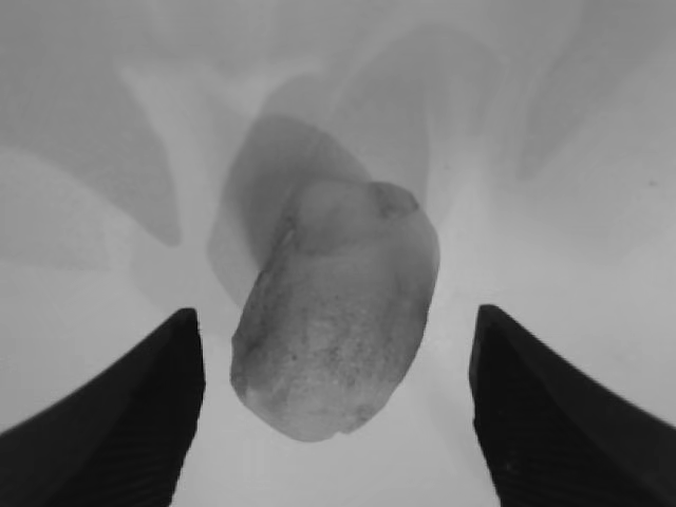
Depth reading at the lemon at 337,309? The depth of the lemon at 337,309 is 11.5 centimetres.
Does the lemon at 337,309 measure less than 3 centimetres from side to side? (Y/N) N.
